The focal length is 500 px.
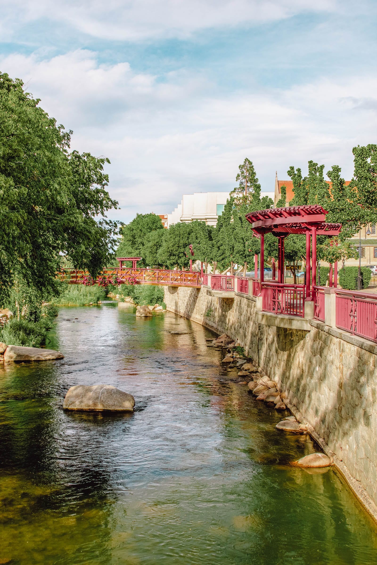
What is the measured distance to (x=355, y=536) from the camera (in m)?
7.93

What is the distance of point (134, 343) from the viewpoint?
86.0 ft

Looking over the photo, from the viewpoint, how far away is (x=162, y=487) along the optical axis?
9656 millimetres

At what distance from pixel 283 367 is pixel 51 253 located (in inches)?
306

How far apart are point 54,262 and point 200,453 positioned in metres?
6.75

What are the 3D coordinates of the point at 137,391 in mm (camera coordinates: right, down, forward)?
(-1691, 3638, 16500)

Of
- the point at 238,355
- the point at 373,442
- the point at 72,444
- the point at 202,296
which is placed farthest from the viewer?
the point at 202,296

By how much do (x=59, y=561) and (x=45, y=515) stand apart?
1.34m

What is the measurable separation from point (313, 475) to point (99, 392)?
716cm

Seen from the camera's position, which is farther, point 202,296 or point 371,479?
point 202,296

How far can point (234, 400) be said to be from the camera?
15383mm

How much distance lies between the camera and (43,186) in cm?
1088

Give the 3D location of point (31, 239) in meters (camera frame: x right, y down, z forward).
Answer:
(-3.52, -0.97, 11.13)

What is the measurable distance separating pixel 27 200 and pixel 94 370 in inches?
417

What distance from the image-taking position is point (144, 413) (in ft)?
46.6

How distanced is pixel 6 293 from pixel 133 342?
15291mm

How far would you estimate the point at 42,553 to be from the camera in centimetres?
756

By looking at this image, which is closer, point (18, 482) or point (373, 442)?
point (373, 442)

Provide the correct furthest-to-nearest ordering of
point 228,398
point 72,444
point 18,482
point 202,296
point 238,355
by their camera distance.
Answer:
point 202,296 > point 238,355 > point 228,398 > point 72,444 > point 18,482

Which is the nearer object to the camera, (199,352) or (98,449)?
(98,449)

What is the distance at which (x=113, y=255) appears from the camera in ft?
54.5

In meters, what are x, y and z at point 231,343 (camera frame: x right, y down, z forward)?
(2.20, 3.07, 25.09)

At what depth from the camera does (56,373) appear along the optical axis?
746 inches
